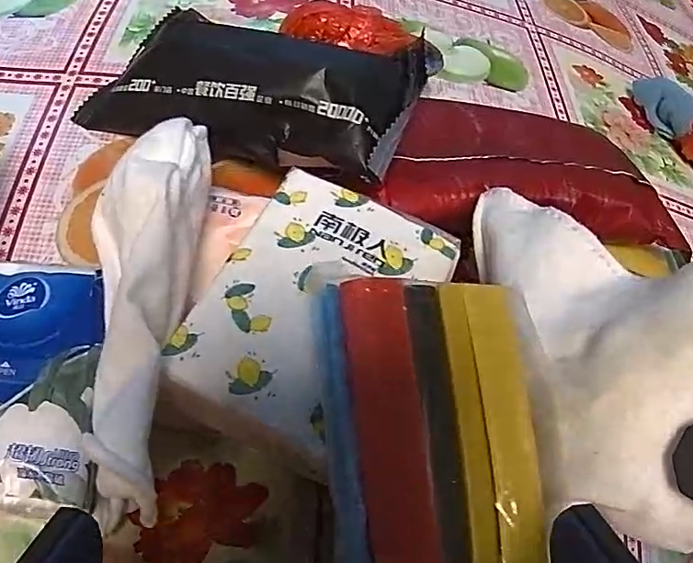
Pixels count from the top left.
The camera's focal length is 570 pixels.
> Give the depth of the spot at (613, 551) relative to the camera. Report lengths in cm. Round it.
Seen from the camera, the spot at (613, 551) lies at a depth of 9 centimetres.
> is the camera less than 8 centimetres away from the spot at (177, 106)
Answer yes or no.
No
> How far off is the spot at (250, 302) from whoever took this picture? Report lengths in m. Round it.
The z-distance from the camera to the spot at (250, 302) is 0.14 metres.
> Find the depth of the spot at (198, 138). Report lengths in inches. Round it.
In this image, the depth of the spot at (198, 138) is roughly 6 inches.
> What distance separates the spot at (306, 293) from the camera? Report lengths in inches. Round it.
The depth of the spot at (306, 293) is 6 inches.
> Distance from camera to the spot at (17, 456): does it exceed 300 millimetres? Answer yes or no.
No
